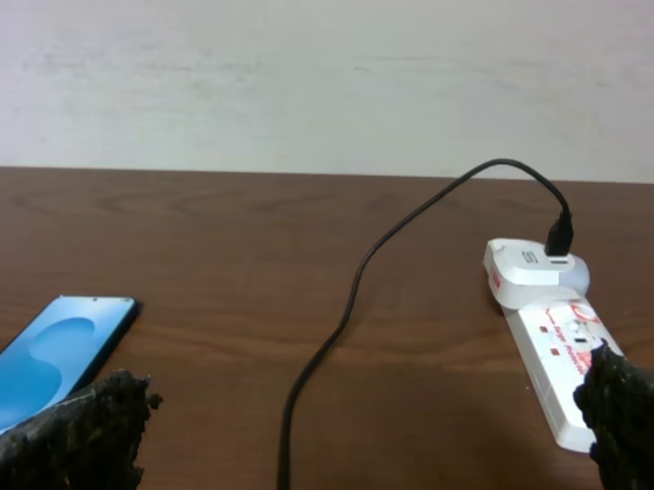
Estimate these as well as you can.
1. how far the surface at (75, 370) from the surface at (454, 225)
Report lengths in meters. No need to be exact. Just the number.
0.39
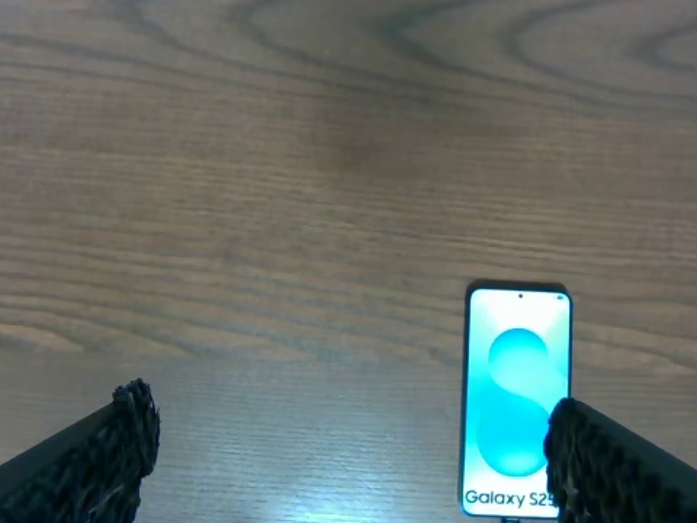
2. how far the surface at (140, 50) from the surface at (282, 299)
Report lengths in meters. No need to be exact. Just the number.
0.21
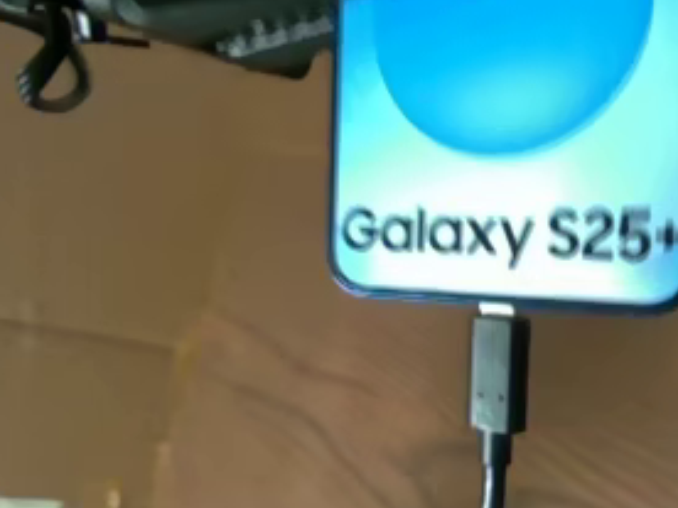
3. how far the surface at (288, 82) from the surface at (97, 303)
Report lengths in meters. No need to be exact. Just the number.
0.34
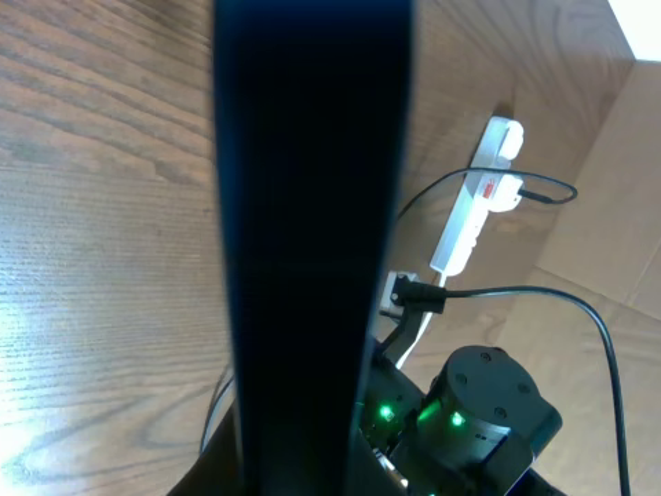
4. how far the surface at (4, 256) from the surface at (569, 62)
Report lengths in meters. No need to be exact. Just the number.
0.72
